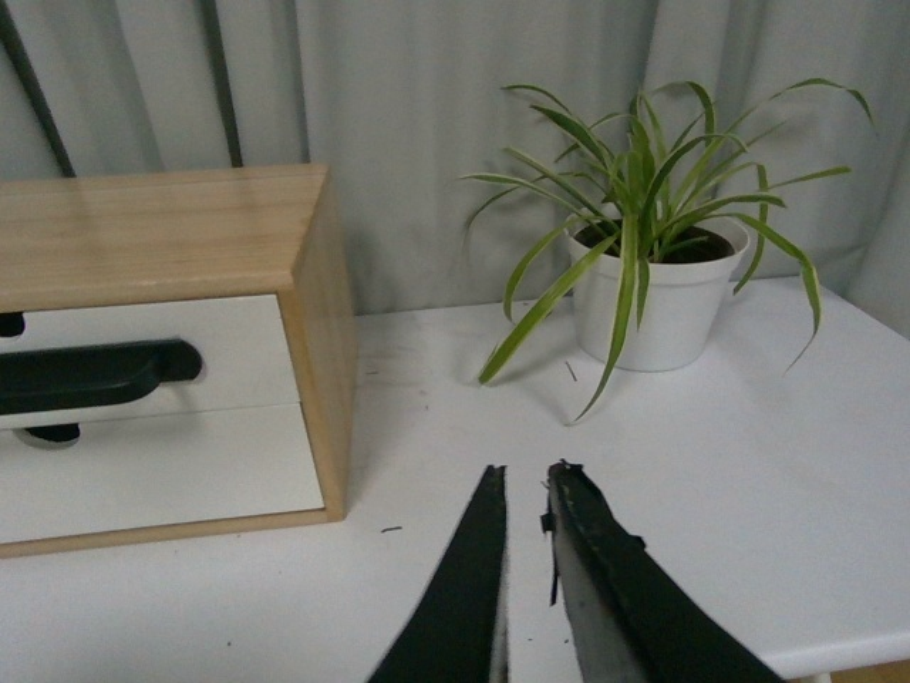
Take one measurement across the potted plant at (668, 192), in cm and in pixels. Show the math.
Real size ≈ 29.0 cm
Endpoints: (667, 86), (672, 366)
Size in the image = √((672 - 667)² + (366 - 86)²) = 280 px
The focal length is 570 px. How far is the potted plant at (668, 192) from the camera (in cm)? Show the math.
Depth = focal length × real size / size in the image = 570 × 29.0 / 280 = 59.0 cm
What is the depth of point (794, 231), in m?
0.70
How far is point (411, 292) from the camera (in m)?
0.71
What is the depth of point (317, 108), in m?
0.56
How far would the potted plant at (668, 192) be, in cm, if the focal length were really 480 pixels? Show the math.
Depth = focal length × real size / size in the image = 480 × 29.0 / 280 = 49.7 cm
